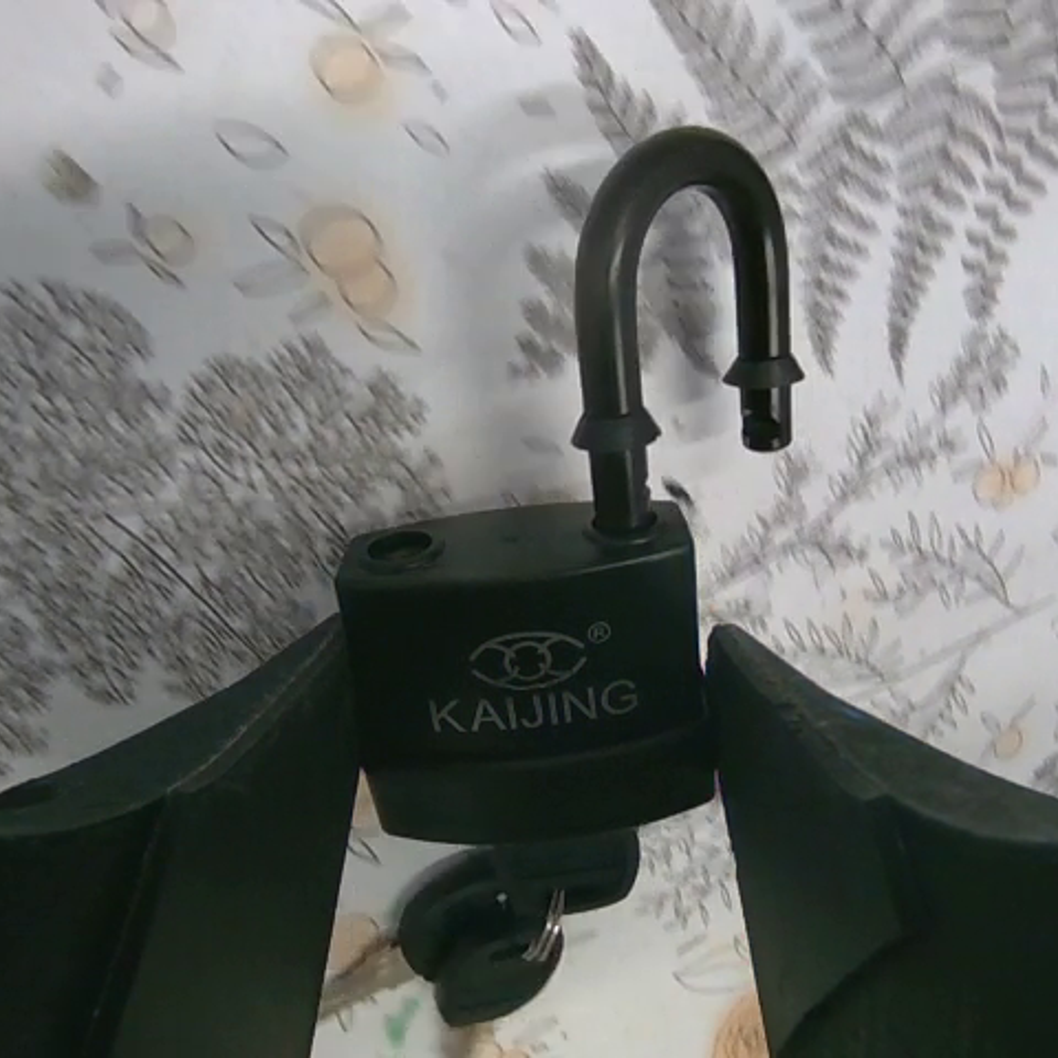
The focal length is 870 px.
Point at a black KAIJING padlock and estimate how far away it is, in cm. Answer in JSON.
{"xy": [523, 638], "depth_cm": 12.3}
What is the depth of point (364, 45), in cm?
12.4
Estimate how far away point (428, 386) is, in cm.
14.3
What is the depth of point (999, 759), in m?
0.228
